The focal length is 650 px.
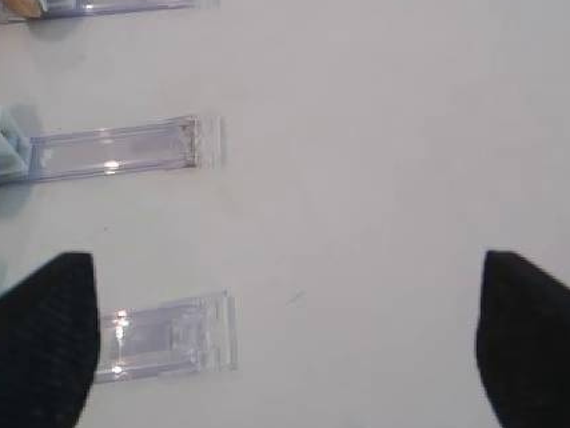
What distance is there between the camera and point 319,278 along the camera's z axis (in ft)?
1.15

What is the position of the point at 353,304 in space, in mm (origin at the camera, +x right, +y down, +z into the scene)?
(35, 47, 341)

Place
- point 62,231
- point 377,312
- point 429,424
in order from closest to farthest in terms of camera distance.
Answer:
point 429,424 < point 377,312 < point 62,231

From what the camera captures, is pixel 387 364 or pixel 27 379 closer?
pixel 27 379

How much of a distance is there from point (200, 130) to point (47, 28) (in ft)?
0.52

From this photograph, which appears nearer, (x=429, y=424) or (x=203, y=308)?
(x=429, y=424)

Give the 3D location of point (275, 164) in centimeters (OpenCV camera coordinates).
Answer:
(-0.6, -3.0, 39.2)

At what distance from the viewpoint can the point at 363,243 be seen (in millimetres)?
359

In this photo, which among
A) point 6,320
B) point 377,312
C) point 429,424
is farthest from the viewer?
point 377,312

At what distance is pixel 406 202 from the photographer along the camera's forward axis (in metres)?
0.37

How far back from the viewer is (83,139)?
41.1 cm

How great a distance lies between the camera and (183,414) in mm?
317

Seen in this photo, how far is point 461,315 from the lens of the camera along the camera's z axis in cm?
33.4

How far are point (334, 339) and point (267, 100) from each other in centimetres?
16.6

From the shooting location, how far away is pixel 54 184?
15.50 inches

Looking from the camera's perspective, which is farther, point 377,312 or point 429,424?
point 377,312

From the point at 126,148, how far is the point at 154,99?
4.3 centimetres

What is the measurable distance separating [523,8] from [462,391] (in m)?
0.28

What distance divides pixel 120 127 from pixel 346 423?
0.23 metres

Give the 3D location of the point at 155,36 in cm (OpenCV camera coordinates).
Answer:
(-9.3, -12.7, 45.9)

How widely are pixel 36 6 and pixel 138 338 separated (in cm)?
25.6

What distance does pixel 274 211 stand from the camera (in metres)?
0.37

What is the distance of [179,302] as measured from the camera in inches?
13.70
